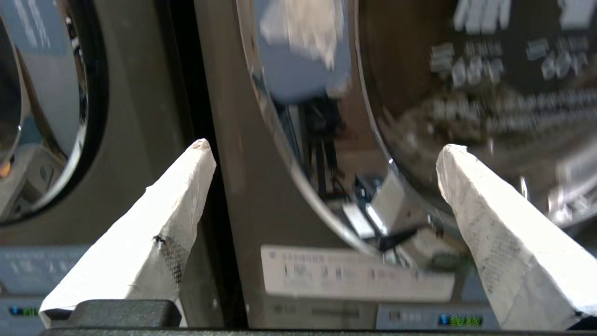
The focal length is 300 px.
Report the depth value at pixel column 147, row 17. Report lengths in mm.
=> ~339 mm
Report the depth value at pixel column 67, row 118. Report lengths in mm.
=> ~389 mm
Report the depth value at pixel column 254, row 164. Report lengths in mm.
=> ~392 mm
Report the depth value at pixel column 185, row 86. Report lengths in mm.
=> ~378 mm
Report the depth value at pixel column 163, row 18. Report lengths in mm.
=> ~340 mm
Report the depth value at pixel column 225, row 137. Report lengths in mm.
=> ~381 mm
